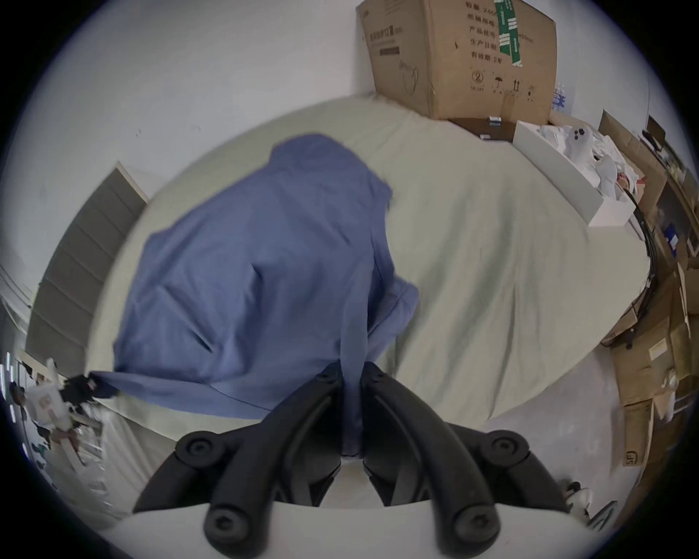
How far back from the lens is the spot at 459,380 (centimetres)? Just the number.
14.9

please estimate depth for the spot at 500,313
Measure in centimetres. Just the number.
16.7

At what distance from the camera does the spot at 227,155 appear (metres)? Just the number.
0.608

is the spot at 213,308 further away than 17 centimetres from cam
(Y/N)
Y.

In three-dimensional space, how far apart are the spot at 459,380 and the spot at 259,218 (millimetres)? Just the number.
322

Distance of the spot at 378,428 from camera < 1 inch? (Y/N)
N.

